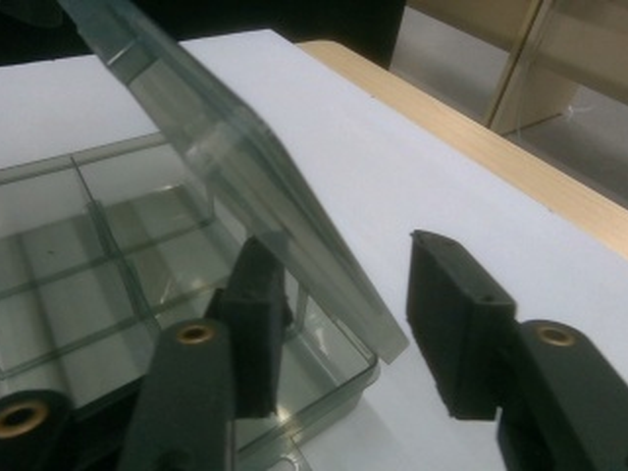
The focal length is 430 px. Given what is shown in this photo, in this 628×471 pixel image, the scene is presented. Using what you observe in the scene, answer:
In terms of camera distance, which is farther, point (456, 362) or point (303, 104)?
point (303, 104)

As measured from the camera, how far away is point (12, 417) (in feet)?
0.18

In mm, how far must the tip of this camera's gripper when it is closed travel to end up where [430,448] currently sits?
119

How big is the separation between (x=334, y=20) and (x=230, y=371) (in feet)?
3.61

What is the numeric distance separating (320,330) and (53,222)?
6.88 inches

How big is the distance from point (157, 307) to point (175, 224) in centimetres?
6.3

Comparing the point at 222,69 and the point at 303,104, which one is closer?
the point at 303,104

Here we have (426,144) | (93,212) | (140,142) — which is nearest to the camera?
(93,212)

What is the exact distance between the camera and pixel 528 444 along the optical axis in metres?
0.06

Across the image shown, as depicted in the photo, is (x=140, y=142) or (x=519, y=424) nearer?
(x=519, y=424)

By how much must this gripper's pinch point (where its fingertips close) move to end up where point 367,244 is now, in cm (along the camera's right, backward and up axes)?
(2.6, -15.9, 0.1)

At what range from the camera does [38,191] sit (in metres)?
0.24

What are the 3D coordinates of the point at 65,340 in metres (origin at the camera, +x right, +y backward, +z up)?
(-0.118, -0.201, -0.050)

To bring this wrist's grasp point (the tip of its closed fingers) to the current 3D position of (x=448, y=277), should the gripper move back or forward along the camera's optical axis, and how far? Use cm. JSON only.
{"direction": "back", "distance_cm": 3.2}

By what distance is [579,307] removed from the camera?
25.1 cm

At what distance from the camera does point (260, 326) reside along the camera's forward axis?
73 millimetres

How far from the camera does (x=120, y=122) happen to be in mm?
343

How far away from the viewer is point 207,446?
0.05 meters

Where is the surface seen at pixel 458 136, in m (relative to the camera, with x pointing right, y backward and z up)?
(0.144, -0.426, 0.099)

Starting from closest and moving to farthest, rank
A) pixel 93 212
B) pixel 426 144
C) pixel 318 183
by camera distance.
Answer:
1. pixel 93 212
2. pixel 318 183
3. pixel 426 144

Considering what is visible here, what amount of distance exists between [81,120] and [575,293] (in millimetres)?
378

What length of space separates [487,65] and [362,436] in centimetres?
220.9

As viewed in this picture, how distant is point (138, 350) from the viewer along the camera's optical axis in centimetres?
20.0

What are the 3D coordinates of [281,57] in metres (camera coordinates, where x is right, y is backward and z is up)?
(-0.036, -0.467, 0.195)

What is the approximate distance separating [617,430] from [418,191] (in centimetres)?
27.8

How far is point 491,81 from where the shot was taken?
198.3cm

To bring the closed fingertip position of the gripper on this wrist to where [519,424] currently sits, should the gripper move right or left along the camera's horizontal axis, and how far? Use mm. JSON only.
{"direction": "right", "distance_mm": 24}
